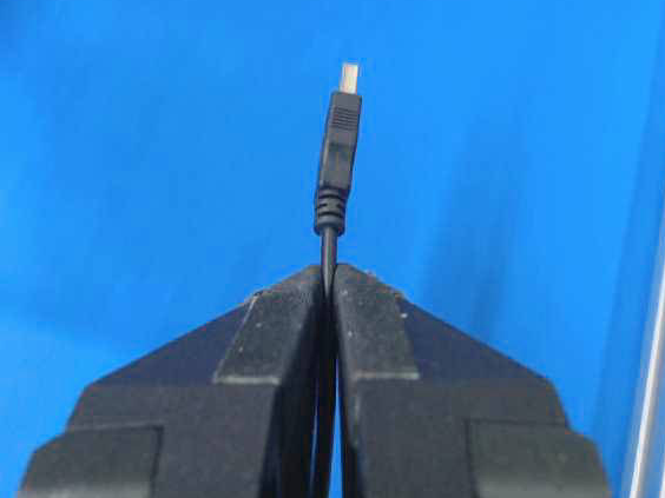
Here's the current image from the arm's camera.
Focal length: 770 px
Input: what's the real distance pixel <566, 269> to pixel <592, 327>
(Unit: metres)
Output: 0.020m
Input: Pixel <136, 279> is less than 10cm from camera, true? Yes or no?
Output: no
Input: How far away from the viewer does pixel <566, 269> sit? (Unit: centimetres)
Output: 23.0cm
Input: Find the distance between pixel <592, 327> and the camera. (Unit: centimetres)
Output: 22.2cm
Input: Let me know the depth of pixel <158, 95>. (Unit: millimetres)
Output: 259mm
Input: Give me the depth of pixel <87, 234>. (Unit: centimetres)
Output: 23.6cm
